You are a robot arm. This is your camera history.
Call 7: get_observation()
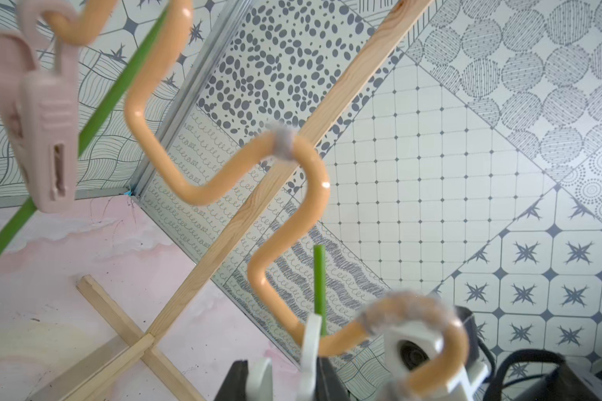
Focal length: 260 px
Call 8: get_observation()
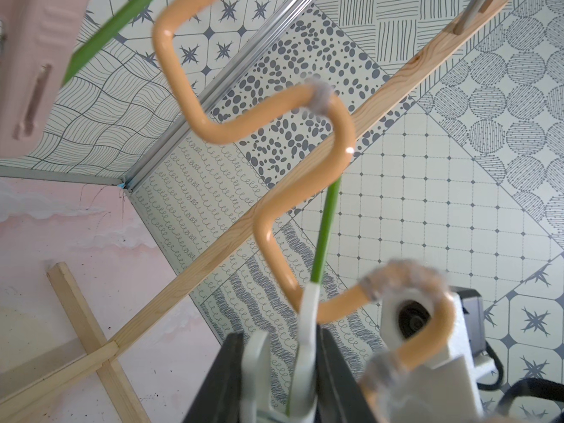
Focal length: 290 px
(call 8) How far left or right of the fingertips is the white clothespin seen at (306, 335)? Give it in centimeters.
0.8cm to the right.
